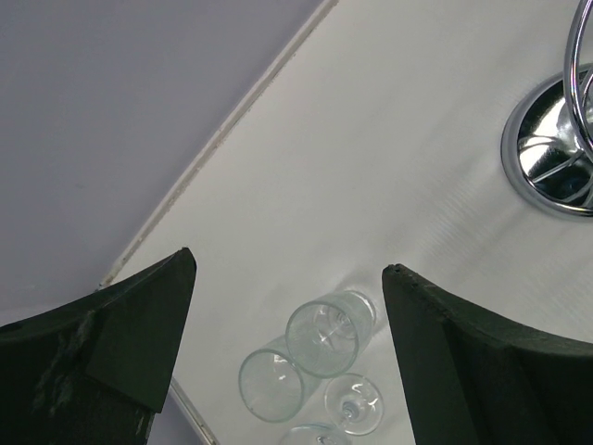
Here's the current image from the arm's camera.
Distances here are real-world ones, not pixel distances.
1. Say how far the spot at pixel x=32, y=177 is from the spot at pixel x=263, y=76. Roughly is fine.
29 centimeters
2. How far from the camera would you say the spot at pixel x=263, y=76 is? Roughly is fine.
48 centimeters
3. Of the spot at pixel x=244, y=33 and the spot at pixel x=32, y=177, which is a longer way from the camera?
the spot at pixel x=244, y=33
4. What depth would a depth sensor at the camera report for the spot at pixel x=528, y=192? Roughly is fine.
36 centimeters
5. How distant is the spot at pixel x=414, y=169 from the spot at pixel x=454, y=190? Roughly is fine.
5 centimeters
